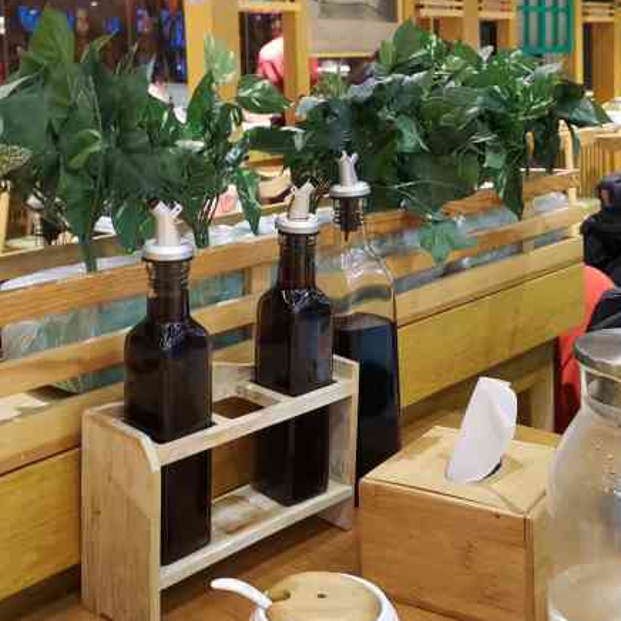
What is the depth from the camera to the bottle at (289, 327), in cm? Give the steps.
Opposite edges: (293, 193), (293, 504)
True span parallel to the image plane ~ 25.3 cm
Span in pixels = 504 - 193 = 311 px
Focal length ~ 1000 px
Depth = focal length * true span / span in pixels = 1000 * 25.3 / 311 = 81.4 cm
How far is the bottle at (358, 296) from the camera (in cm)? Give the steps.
Opposite edges: (339, 158), (395, 452)
True span parallel to the image plane ~ 28.3 cm
Span in pixels = sqrt((395 - 339)**2 + (452 - 158)**2) = 299 px
Depth = focal length * true span / span in pixels = 1000 * 28.3 / 299 = 94.6 cm
